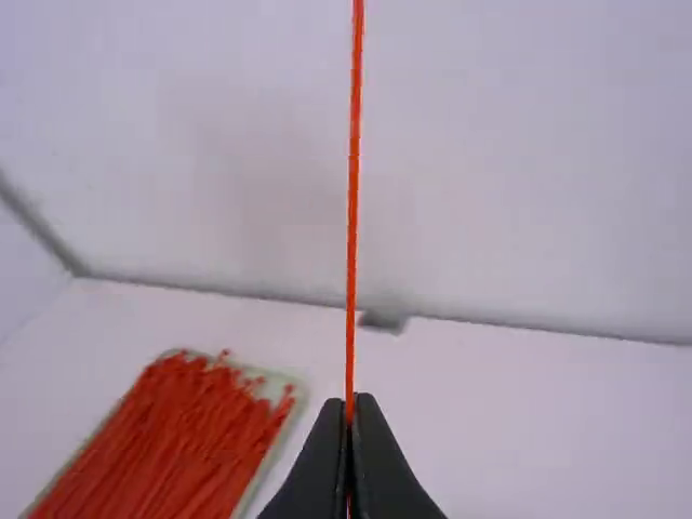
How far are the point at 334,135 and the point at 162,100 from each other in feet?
0.74

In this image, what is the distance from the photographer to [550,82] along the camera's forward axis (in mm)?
326

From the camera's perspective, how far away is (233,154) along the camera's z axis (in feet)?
1.69

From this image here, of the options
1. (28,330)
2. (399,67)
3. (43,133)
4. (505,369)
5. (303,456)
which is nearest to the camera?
(303,456)

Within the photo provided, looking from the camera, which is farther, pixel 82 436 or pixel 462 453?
pixel 82 436

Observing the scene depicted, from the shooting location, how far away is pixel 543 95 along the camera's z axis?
0.33 m

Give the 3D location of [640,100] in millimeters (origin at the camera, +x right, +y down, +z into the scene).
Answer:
(216, -121, 308)

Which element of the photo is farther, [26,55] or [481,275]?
[26,55]

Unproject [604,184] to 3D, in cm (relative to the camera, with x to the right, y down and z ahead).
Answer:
(21.9, -6.8, 35.7)

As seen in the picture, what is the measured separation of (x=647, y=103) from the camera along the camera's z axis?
30.7 cm

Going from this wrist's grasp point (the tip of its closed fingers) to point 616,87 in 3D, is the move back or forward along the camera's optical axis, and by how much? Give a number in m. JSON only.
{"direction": "forward", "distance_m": 0.214}

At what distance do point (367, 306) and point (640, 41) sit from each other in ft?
1.36

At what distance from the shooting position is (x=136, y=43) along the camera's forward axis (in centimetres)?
46.4

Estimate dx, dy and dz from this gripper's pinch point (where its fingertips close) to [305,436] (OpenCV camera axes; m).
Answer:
(-0.046, 0.151, 0.363)

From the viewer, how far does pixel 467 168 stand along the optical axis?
40.0 cm

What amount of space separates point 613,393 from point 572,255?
0.13 m

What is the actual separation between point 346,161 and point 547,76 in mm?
204

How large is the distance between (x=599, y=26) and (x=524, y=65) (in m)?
0.05

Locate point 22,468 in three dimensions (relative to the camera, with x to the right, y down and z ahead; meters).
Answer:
(-0.418, 0.262, 0.540)

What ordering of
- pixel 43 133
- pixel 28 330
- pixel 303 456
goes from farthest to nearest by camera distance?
pixel 28 330 → pixel 43 133 → pixel 303 456

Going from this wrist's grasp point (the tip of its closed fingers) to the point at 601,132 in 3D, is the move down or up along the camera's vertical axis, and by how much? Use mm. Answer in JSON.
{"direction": "up", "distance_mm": 139}

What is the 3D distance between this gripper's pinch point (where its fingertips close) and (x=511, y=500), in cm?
33.2

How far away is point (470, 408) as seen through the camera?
425mm

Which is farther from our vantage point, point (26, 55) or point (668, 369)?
point (26, 55)

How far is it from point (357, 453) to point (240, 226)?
0.56 meters

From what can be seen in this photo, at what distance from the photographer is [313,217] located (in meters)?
0.53

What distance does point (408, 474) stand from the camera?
2.40 inches
